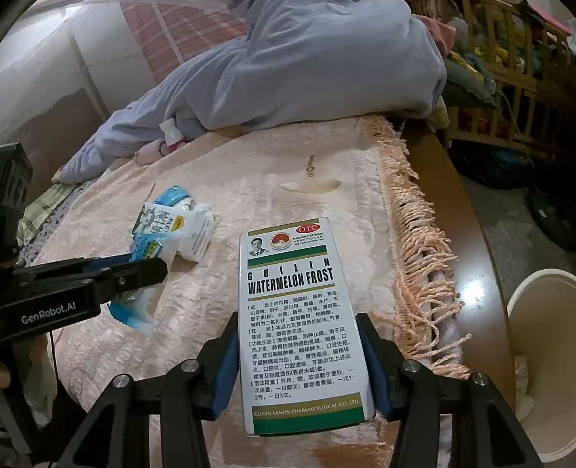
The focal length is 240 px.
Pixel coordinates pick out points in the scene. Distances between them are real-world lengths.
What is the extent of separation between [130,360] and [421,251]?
0.284m

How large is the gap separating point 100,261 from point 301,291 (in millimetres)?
156

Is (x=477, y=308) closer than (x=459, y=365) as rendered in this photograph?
No

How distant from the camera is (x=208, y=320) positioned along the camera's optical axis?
0.191 meters

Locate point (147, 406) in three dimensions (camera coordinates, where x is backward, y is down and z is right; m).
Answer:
(-0.057, 0.057, -0.048)

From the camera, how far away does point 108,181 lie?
2.105 ft

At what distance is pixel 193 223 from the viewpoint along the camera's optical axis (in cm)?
24.2

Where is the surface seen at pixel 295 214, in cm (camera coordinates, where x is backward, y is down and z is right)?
(-25.6, -2.1, 0.8)

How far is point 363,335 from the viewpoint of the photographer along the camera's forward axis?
0.294 ft

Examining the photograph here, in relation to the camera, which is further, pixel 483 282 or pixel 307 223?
pixel 483 282

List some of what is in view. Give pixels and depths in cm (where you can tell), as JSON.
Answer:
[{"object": "white box", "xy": [297, 320], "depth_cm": 9.4}, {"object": "cream bin", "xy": [558, 355]}]

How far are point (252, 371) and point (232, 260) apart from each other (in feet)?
0.549

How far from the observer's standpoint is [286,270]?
11.2 cm

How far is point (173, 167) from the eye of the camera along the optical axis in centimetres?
51.0

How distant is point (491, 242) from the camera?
24.61 inches

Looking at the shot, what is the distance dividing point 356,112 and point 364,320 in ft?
1.011

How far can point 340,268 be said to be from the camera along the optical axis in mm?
107

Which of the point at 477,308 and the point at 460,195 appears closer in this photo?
the point at 477,308
